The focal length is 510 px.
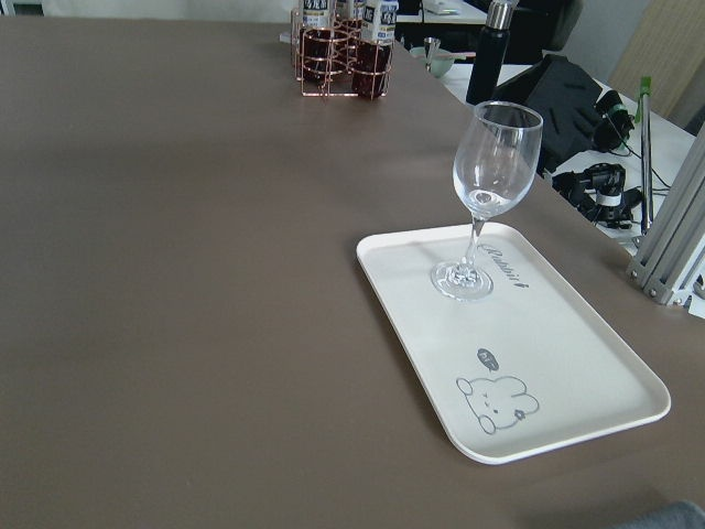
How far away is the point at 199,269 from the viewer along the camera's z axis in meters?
0.564

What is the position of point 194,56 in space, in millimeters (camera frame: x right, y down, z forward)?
(-358, -463, 1142)

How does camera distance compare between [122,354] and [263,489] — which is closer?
[263,489]

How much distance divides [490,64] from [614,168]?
57.9 cm

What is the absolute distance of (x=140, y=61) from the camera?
42.92 inches

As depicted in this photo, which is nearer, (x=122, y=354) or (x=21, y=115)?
(x=122, y=354)

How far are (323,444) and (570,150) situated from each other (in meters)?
0.787

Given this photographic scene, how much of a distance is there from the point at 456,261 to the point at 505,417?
22.0cm

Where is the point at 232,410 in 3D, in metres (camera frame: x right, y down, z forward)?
(-0.101, 0.123, 0.425)

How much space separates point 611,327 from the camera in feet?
1.793

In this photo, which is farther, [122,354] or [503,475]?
[122,354]

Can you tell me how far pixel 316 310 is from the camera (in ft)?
1.739

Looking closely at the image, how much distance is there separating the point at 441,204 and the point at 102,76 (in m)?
0.733

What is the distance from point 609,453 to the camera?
0.424 m

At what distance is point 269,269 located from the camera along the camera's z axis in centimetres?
57.6

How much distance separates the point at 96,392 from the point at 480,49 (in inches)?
47.21

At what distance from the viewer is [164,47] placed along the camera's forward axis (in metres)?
1.173

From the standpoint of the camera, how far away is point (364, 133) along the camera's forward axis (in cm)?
89.3

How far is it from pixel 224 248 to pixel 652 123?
1264 millimetres

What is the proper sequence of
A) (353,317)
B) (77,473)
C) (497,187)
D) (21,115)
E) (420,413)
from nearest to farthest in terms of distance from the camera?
(77,473)
(420,413)
(497,187)
(353,317)
(21,115)

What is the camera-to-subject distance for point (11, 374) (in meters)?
0.433

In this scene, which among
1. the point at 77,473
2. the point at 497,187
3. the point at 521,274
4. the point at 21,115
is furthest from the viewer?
the point at 21,115

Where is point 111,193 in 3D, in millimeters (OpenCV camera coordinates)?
(-319, -91, 670)
